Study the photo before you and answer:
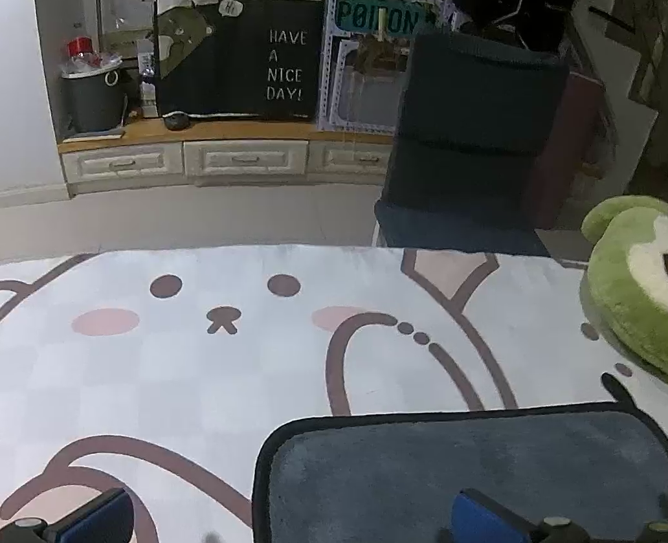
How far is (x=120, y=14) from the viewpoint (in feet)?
5.812

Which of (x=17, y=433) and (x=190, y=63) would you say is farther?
(x=190, y=63)

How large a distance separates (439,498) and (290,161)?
69.36 inches

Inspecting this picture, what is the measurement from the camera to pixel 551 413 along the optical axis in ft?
0.950

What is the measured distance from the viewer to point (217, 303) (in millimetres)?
334

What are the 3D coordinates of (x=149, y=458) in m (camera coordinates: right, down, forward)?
(-0.100, 0.099, 0.235)

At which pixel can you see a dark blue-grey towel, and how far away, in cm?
(461, 464), 24.7 cm

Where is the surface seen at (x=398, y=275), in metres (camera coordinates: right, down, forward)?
(0.051, 0.002, 0.384)

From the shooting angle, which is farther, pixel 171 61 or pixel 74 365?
pixel 171 61

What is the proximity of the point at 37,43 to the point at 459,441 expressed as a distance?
182.8 cm

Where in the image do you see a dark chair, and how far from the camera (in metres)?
(476, 134), 0.998 metres

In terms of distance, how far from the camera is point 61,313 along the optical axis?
310mm

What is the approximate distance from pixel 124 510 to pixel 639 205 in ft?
1.603

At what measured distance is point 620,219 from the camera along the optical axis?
1.300ft

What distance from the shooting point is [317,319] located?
0.333 m

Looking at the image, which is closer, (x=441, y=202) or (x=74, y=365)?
(x=74, y=365)

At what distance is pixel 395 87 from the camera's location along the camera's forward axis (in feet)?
5.725

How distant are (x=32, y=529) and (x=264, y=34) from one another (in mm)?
1818

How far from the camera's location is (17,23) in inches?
50.69
